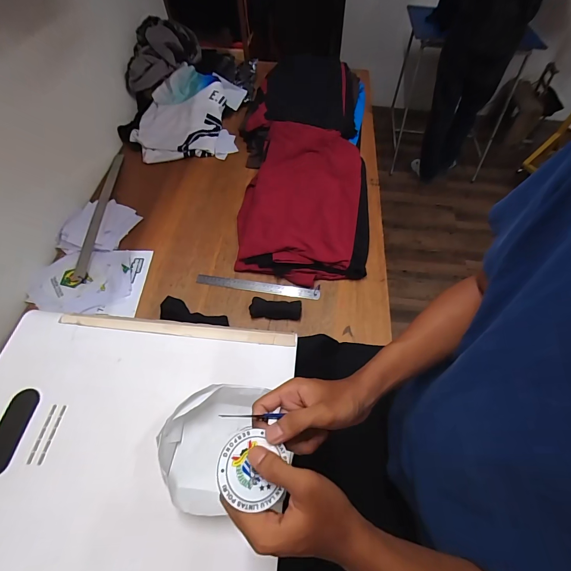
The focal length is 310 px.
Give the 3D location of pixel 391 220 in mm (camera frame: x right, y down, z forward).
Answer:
(700, -425, 1995)

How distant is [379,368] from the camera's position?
1.235 ft

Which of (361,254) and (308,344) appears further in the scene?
(361,254)

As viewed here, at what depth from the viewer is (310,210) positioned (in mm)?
928

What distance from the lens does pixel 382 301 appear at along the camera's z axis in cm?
81.6

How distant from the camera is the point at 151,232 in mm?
942

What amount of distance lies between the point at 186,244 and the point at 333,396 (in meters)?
0.702

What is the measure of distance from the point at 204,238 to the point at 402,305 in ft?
3.868

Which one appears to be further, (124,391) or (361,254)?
(361,254)

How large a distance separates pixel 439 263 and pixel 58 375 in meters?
1.869

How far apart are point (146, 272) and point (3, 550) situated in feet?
1.884

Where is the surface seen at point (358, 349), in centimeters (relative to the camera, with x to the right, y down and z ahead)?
(17.4, 15.0, 73.0)

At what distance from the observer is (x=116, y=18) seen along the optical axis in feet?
3.469

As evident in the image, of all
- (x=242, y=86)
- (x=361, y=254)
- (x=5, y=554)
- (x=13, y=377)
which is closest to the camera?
(x=5, y=554)

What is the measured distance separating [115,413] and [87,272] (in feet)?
1.505

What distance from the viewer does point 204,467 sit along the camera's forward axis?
19.27 inches

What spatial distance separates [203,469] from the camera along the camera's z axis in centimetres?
48.8

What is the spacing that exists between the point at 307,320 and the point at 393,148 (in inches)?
85.87

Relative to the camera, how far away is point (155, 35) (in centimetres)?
109.7

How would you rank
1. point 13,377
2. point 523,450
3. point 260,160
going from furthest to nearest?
point 260,160 → point 13,377 → point 523,450

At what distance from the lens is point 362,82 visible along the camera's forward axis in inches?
53.05

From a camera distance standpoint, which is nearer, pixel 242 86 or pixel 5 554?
pixel 5 554

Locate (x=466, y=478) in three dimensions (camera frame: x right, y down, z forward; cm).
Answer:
(19.1, 20.1, 31.8)
